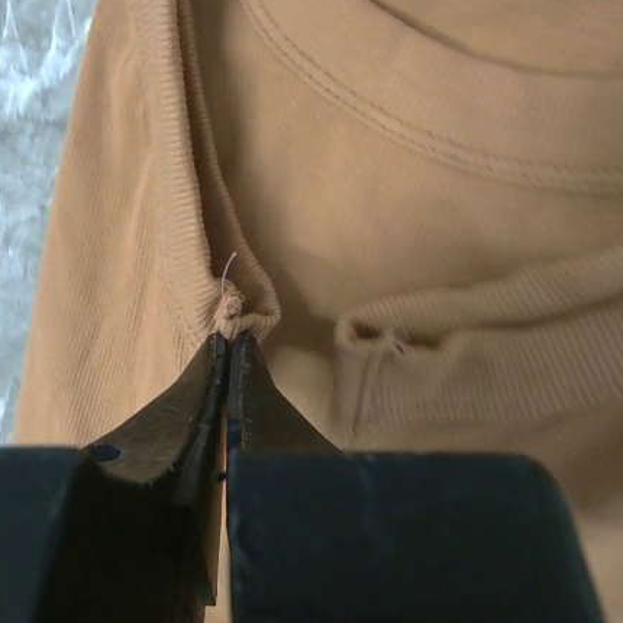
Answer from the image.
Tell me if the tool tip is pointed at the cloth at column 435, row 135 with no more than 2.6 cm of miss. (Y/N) N.
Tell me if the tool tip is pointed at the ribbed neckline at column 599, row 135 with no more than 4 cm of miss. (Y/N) N.
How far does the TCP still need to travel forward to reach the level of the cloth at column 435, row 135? 1.2 in.
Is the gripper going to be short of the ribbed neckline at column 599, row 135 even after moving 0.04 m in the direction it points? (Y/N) N.
